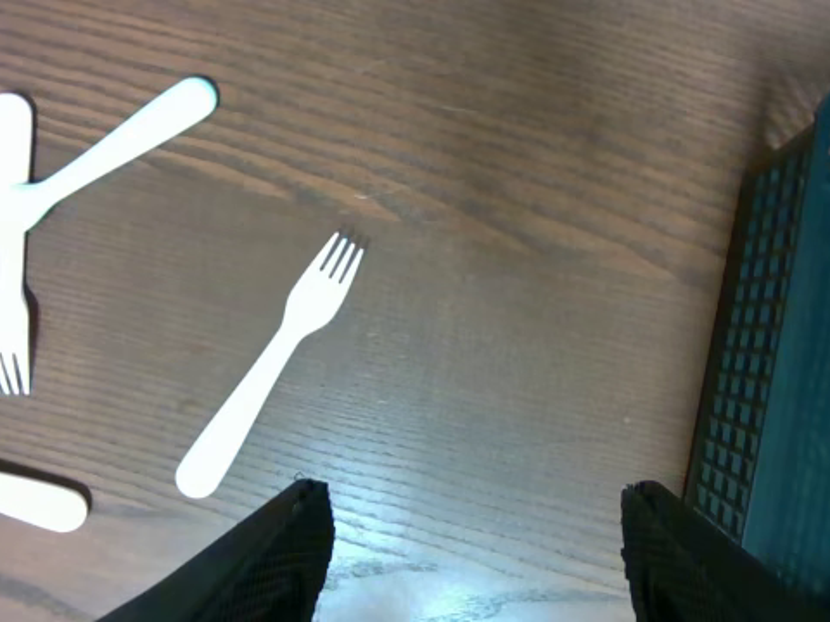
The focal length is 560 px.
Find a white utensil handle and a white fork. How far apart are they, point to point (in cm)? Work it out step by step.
White utensil handle: at (206, 463), depth ≈ 30.1 cm
White fork: at (317, 296), depth ≈ 30.5 cm
Gap across the image ≈ 10.8 cm
Depth gap = 30.5 - 30.1 = 0.4 cm
Straight-line distance = √(gap across the image² + depth gap²) = √(10.8² + 0.4²) = 10.8 cm
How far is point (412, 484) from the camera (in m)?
0.310
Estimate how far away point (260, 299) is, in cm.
30.7
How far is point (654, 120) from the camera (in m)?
0.323
